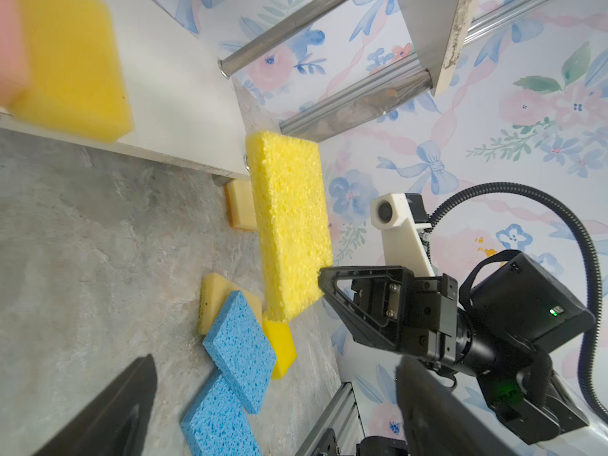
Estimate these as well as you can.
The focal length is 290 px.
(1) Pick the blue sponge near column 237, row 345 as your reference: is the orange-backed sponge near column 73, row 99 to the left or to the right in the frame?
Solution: Left
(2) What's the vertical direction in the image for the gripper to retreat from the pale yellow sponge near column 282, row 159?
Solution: Down
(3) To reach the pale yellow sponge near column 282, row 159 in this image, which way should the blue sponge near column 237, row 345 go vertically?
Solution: Up
